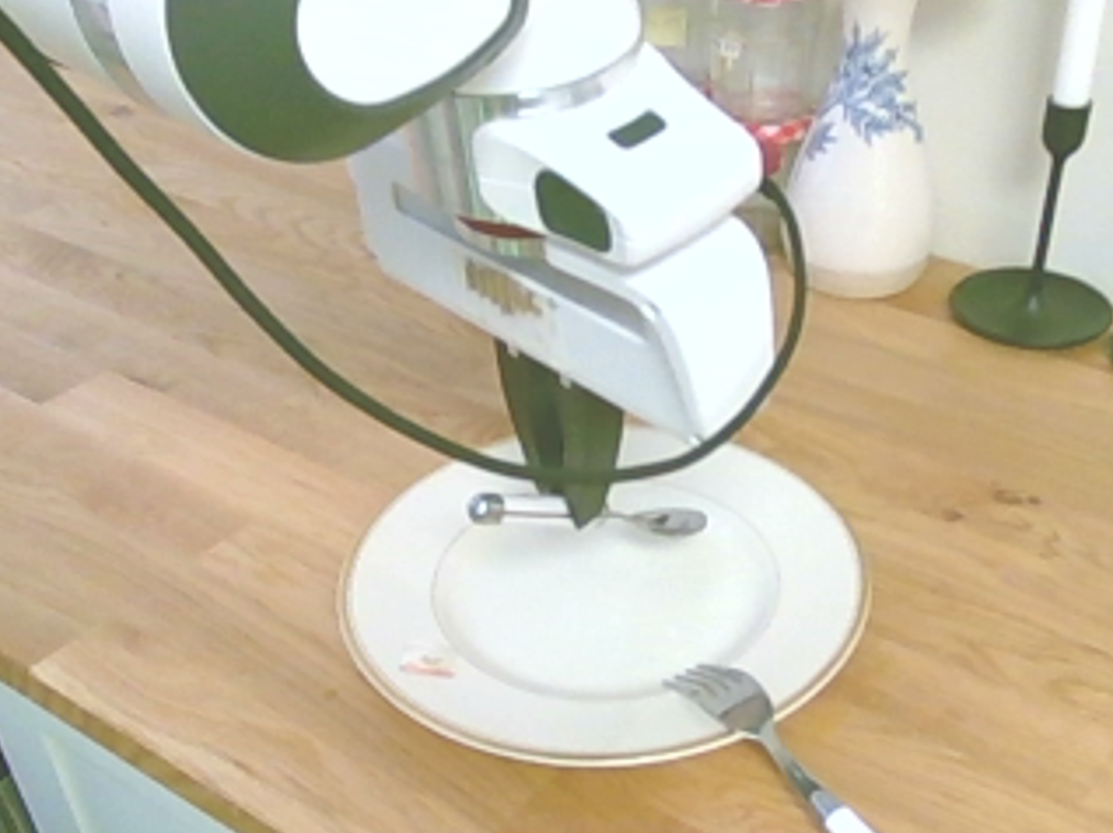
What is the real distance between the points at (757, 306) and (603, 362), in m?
0.064
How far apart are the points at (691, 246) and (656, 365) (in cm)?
4.7
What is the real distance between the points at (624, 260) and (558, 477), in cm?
17.7
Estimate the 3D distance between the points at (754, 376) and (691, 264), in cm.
5.2
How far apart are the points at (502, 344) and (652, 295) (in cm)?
13.1
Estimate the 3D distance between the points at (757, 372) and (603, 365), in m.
0.058
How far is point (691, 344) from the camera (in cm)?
45.3
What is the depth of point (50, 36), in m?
0.388
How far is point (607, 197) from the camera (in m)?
0.429
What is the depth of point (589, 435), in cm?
56.2
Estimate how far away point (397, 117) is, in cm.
36.9
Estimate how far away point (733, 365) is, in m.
0.472
